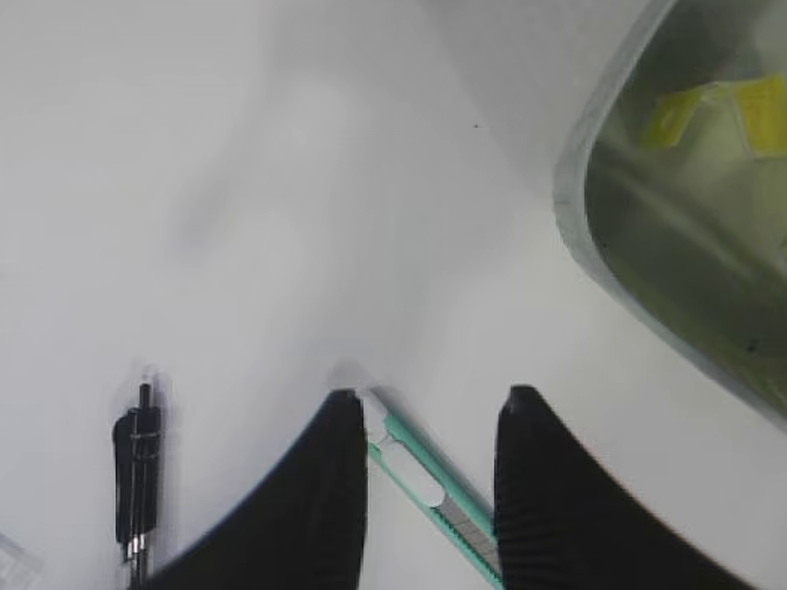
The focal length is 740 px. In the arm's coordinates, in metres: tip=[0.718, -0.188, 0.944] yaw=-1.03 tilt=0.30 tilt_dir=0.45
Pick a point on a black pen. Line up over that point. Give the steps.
Black pen: at (137, 433)
Where the gripper would land: (405, 273)
Error right in the image ≈ -0.095 m
Error up in the image ≈ -0.055 m
Image right, in the arm's axes = (cos(yaw), sin(yaw)) = (cos(-1.03), sin(-1.03)) = (0.515, -0.857)
Image up, in the arm's axes = (-sin(yaw), cos(yaw)) = (0.857, 0.515)
Move = error right · image right + error up · image up = -0.095 · (0.515, -0.857) + (-0.055) · (0.857, 0.515) = (-0.096, 0.053) m
Goal = tip + move = (0.718, -0.188) + (-0.096, 0.053) = (0.622, -0.135) m
Distance to move = √((-0.096)² + 0.053²) = 0.110 m
Lined up before moving (within 0.02 m)? 0.110 ≥ 0.02, so no
